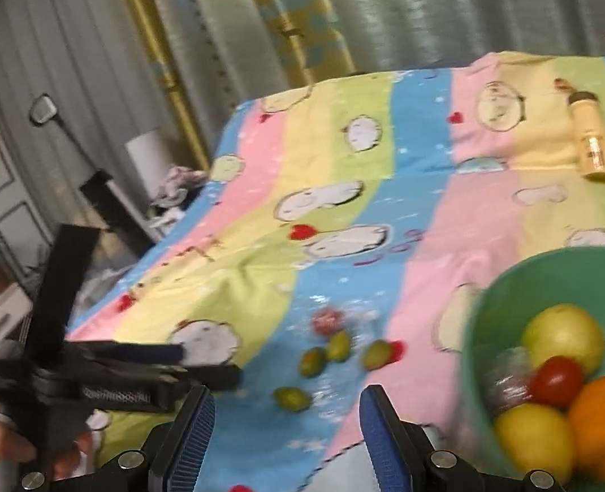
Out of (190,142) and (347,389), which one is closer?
(347,389)

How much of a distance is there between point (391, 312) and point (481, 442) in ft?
0.653

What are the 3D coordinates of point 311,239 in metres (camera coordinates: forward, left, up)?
(0.486, -0.012, 0.009)

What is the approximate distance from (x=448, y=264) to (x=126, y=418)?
1.090 ft

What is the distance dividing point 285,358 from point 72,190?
2050 mm

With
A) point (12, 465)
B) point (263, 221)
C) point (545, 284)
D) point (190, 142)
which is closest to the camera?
point (12, 465)

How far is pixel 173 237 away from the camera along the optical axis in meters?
0.686

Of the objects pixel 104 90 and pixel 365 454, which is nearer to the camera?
pixel 365 454

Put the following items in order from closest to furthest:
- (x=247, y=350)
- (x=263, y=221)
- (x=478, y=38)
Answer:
(x=247, y=350) < (x=263, y=221) < (x=478, y=38)

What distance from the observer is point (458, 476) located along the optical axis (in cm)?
6.2

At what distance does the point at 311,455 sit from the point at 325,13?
1186mm

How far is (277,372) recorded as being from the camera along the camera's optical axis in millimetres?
293

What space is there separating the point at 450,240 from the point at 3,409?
1.371ft

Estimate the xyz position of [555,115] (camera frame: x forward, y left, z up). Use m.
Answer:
(0.459, -0.434, 0.248)

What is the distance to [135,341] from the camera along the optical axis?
1.298 feet

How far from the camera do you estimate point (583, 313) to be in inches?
6.77

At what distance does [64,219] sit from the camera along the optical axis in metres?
1.957

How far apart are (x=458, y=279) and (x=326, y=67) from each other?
0.985 m

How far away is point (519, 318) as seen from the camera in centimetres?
20.1

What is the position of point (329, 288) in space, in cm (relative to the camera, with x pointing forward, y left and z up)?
(35.9, -2.8, -4.3)

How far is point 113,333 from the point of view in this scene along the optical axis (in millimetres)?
427

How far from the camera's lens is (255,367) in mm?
309

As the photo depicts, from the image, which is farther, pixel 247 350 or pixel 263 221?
pixel 263 221
